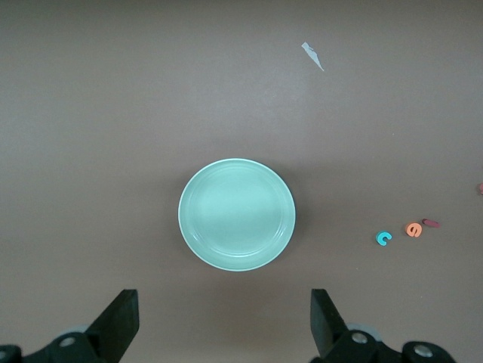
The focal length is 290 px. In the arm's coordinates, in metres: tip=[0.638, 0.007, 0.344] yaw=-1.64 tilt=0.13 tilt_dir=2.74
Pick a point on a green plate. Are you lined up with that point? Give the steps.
Green plate: pixel (237, 208)
Spot straight below the gripper: (246, 179)
Error right in the image ≈ -0.015 m
Error up in the image ≈ -0.051 m
Image right, in the arm's axes = (cos(yaw), sin(yaw)) = (cos(-1.64), sin(-1.64)) = (-0.069, -0.998)
Image up, in the arm's axes = (-sin(yaw), cos(yaw)) = (0.998, -0.069)
Move = error right · image right + error up · image up = -0.015 · (-0.069, -0.998) + (-0.051) · (0.998, -0.069) = (-0.050, 0.018) m
New position = tip + move = (0.638, 0.007) + (-0.050, 0.018) = (0.588, 0.025) m
Length of the move = √((-0.050)² + 0.018²) = 0.053 m
Lined up (within 0.02 m)? 0.053 ≥ 0.02, so no
